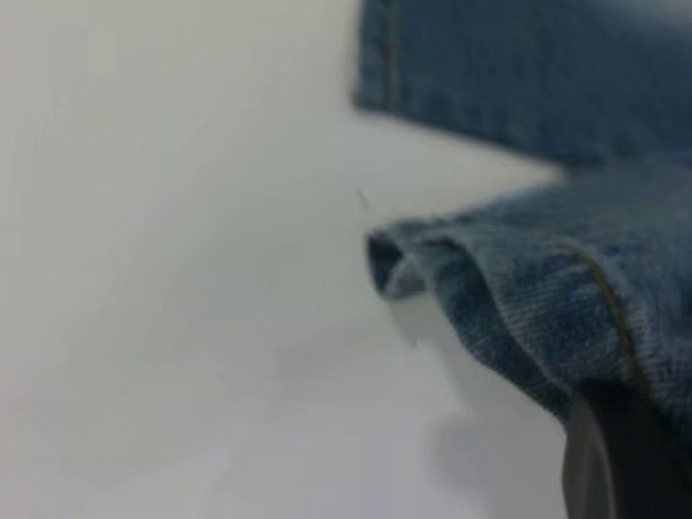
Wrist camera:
* **pixel (x=310, y=454) z-depth:** 30.5 cm
* **distance camera to pixel (x=303, y=486):** 30.2 cm
* **farther from viewpoint pixel (x=677, y=511) vs pixel (x=181, y=180):** pixel (x=181, y=180)
* **farther item, pixel (x=46, y=44) vs pixel (x=629, y=501):** pixel (x=46, y=44)
* **real distance pixel (x=310, y=454) to pixel (x=303, y=486):** 1.2 cm
* **estimated 3D distance, pixel (x=629, y=501) to pixel (x=677, y=511):** 0.5 cm
